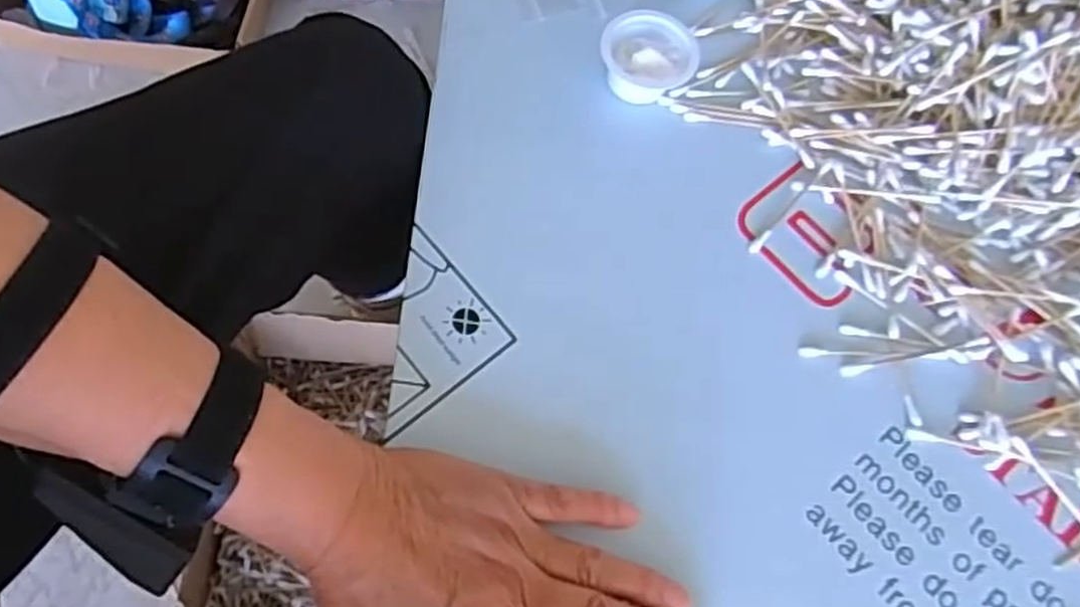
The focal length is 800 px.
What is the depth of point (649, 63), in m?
0.453
